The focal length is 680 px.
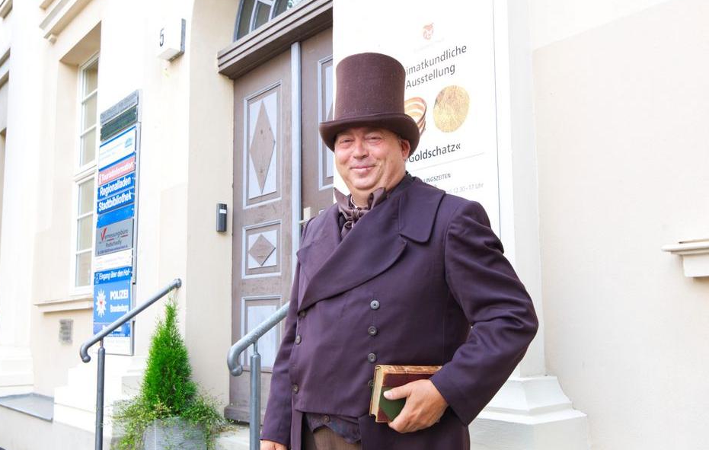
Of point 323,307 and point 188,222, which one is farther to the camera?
point 188,222

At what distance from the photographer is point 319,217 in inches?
81.3

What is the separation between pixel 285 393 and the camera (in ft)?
6.64

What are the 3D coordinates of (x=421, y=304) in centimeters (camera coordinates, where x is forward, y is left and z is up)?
(169, -17, -20)

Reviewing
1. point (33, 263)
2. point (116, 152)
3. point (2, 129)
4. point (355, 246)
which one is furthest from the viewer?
point (2, 129)

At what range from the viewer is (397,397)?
1.56 meters

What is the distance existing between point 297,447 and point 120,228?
3.77m

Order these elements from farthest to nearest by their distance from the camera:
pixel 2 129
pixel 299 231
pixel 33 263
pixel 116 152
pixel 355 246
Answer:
pixel 2 129, pixel 33 263, pixel 116 152, pixel 299 231, pixel 355 246

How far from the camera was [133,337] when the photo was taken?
4.79m

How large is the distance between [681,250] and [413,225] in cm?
91

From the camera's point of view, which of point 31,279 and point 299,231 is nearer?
point 299,231

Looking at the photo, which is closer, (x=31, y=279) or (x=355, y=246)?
(x=355, y=246)

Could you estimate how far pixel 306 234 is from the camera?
6.86 feet

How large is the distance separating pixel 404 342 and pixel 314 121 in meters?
2.75

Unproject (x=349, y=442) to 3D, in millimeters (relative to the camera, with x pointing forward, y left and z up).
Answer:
(1692, 13, -548)

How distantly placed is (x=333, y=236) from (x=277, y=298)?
2533mm

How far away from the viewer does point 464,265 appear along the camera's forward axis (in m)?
1.65

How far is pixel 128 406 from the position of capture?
424 cm

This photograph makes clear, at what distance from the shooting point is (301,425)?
5.96ft

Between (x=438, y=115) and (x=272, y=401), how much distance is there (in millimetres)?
1360

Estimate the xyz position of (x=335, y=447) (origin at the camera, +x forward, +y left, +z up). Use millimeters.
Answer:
(1729, 49, -574)

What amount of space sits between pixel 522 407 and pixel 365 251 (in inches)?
37.1

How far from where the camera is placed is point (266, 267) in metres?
4.49
